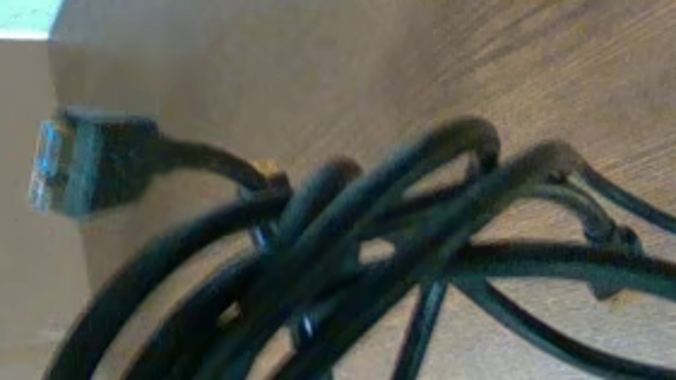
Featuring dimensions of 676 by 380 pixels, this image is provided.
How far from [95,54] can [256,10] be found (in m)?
0.40

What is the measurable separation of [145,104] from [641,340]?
0.59 m

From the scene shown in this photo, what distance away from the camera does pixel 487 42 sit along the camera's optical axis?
400 mm

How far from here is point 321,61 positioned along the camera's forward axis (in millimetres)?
530

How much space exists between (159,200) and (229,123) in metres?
0.18

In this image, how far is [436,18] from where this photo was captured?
0.43m

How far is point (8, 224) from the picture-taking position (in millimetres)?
983

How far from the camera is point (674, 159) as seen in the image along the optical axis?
12.35 inches

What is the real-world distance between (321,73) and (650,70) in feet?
0.83

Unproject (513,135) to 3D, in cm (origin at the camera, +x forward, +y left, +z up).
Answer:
(38.7, -8.6, 2.6)

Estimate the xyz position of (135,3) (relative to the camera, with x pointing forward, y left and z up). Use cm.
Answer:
(80.7, 20.0, 18.3)

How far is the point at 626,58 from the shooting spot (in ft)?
1.09

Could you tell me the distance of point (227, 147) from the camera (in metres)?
0.65

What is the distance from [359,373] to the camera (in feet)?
1.66

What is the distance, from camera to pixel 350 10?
0.50 m

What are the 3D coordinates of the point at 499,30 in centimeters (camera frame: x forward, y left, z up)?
(39.3, -7.9, 7.7)
